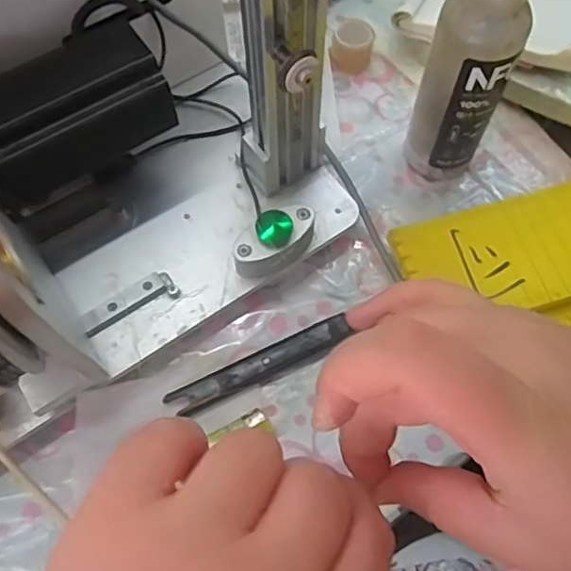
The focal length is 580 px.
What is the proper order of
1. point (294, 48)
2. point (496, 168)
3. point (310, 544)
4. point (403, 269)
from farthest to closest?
point (496, 168) > point (403, 269) > point (294, 48) > point (310, 544)

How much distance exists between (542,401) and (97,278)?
0.981 ft

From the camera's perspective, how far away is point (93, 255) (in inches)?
15.19

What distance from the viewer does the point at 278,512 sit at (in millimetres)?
159

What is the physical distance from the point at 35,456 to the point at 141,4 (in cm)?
28.9

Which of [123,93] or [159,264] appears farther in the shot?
[159,264]

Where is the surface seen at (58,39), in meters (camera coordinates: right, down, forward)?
(-0.139, -0.151, 0.355)

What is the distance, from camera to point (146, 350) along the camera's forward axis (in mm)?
358

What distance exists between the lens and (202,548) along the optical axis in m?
0.147

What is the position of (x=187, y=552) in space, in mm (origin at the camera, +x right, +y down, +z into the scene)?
(-24, 66, 146)

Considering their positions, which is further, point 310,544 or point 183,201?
point 183,201

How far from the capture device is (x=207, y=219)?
397 millimetres

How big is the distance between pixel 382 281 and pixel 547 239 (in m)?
0.113

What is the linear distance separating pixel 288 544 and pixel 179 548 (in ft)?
0.094

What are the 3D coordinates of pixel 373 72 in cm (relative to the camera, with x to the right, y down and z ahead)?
(7.3, -17.8, 47.8)

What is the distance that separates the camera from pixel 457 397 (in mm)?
141

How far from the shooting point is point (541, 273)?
1.230 ft

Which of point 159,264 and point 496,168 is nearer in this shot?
point 159,264

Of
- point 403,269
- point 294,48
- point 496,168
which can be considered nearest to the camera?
point 294,48

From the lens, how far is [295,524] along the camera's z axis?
0.520 ft

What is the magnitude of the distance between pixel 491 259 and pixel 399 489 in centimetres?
22.8

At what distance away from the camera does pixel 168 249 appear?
1.274 feet

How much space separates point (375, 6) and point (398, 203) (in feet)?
0.659
